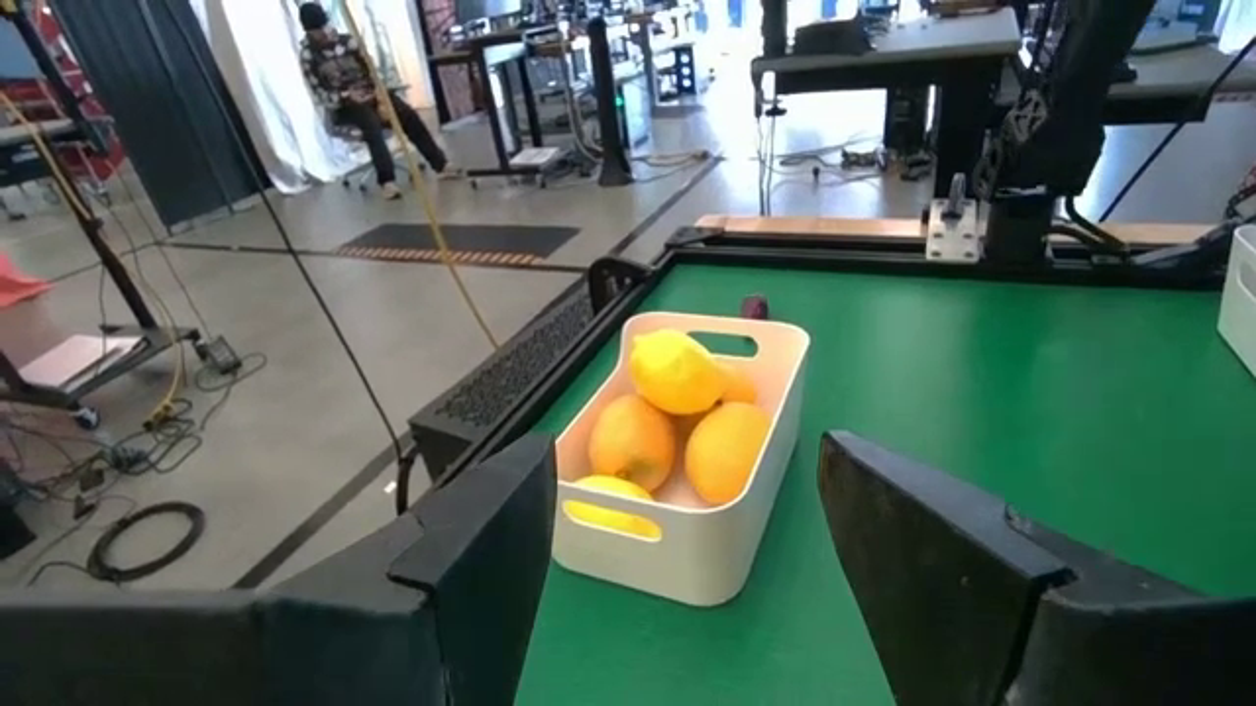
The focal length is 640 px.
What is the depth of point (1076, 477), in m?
0.398
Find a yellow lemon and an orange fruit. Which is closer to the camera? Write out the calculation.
Yellow lemon: at (595, 516), depth ≈ 34.7 cm
Orange fruit: at (634, 434), depth ≈ 40.6 cm
Compare the depths: 34.7 < 40.6
Answer: yellow lemon
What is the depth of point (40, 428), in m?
2.336
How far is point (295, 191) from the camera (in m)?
5.020
